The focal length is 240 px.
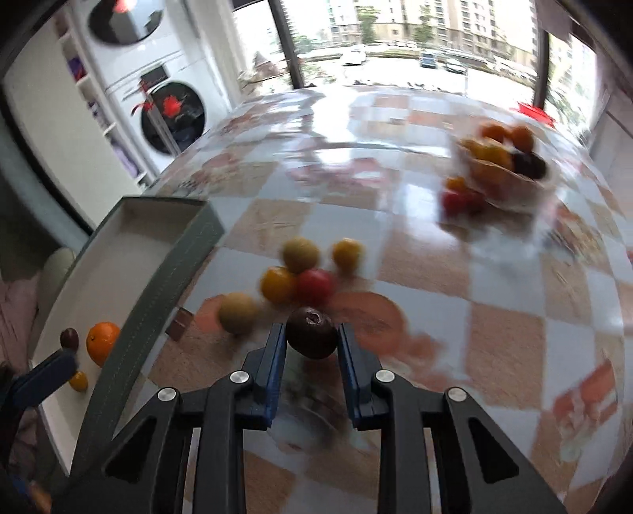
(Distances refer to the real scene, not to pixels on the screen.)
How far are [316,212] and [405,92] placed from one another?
36.2 centimetres

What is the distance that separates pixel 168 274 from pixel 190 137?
4.958 feet

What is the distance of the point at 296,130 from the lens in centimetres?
30.9

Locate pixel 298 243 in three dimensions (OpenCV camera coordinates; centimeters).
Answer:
(-0.8, -1.7, 15.4)

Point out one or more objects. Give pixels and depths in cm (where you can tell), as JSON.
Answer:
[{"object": "dark purple round fruit", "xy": [312, 334], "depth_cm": 11.3}, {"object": "white tray", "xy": [158, 297], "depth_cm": 15.5}, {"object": "glass bowl", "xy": [514, 201]}]

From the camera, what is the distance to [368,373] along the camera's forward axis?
0.08m

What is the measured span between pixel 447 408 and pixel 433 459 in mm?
61

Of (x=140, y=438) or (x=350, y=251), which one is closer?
(x=140, y=438)

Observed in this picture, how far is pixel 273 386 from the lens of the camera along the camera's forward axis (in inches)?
3.08

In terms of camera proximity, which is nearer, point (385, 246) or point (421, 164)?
point (385, 246)

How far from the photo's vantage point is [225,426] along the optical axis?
0.06 meters

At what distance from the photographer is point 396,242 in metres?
0.17

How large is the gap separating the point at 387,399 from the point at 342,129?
1.031 ft

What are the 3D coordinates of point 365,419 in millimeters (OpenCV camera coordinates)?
(18, 47, 65)

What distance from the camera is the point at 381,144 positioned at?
0.807 feet

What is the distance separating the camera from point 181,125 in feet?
3.72

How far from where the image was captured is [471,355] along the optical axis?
0.11 meters

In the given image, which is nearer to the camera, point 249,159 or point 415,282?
point 415,282
